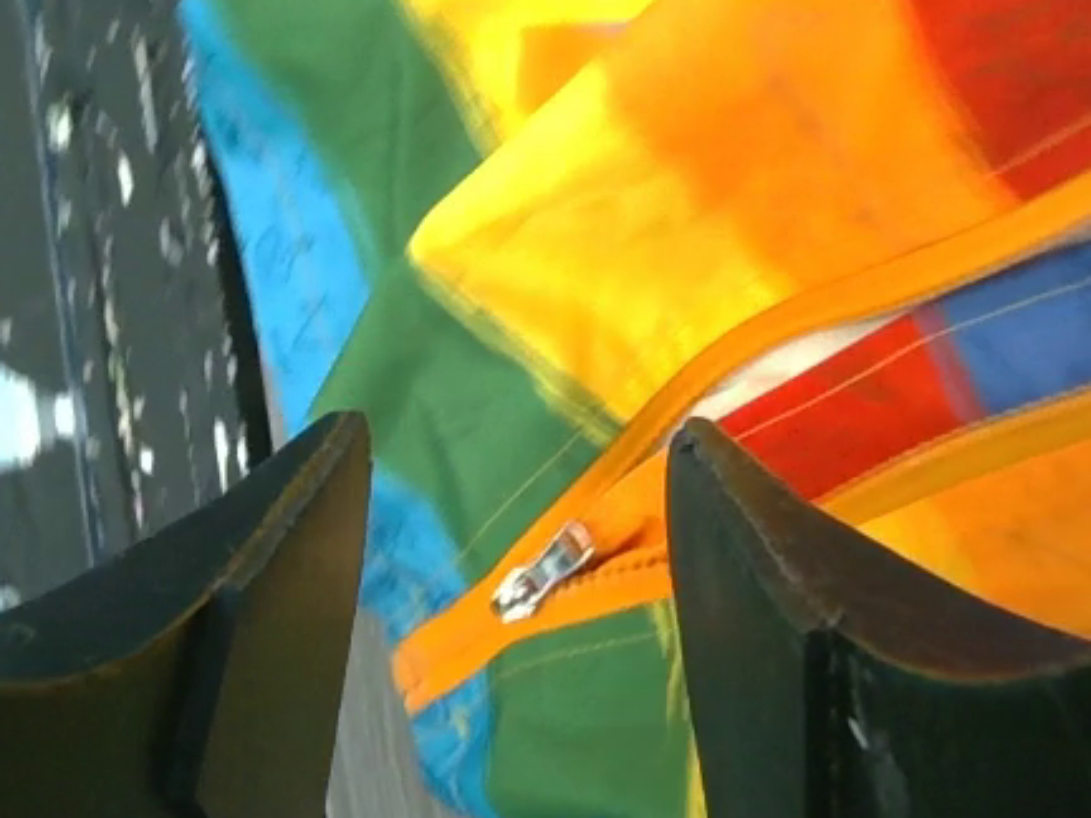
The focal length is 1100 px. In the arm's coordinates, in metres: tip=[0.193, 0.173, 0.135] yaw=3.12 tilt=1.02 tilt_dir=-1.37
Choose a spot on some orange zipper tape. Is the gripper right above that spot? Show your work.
Orange zipper tape: pixel (460, 637)
Spot straight below the gripper: (698, 431)
Offset right in the image ≈ -0.053 m
Offset up in the image ≈ -0.049 m
Image right, in the arm's axes = (cos(yaw), sin(yaw)) = (cos(3.12), sin(3.12)) = (-1.000, 0.022)
Image up, in the arm's axes = (-sin(yaw), cos(yaw)) = (-0.022, -1.000)
Move = offset right × image right + offset up × image up = -0.053 × (-1.000, 0.022) + (-0.049) × (-0.022, -1.000) = (0.054, 0.048) m
Target = tip + move = (0.193, 0.173) + (0.054, 0.048) = (0.247, 0.221) m
Length of the move = √(0.054² + 0.048²) = 0.072 m
Lined up (within 0.02 m)? 0.072 ≥ 0.02, so no
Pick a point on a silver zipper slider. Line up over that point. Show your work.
Silver zipper slider: pixel (534, 579)
Spot straight below the gripper: (698, 431)
Offset right in the image ≈ -0.031 m
Offset up in the image ≈ -0.033 m
Image right, in the arm's axes = (cos(yaw), sin(yaw)) = (cos(3.12), sin(3.12)) = (-1.000, 0.022)
Image up, in the arm's axes = (-sin(yaw), cos(yaw)) = (-0.022, -1.000)
Move = offset right × image right + offset up × image up = -0.031 × (-1.000, 0.022) + (-0.033) × (-0.022, -1.000) = (0.032, 0.032) m
Target = tip + move = (0.193, 0.173) + (0.032, 0.032) = (0.225, 0.205) m
Length of the move = √(0.032² + 0.032²) = 0.045 m
Lined up before the move (within 0.02 m)? 0.045 ≥ 0.02, so no
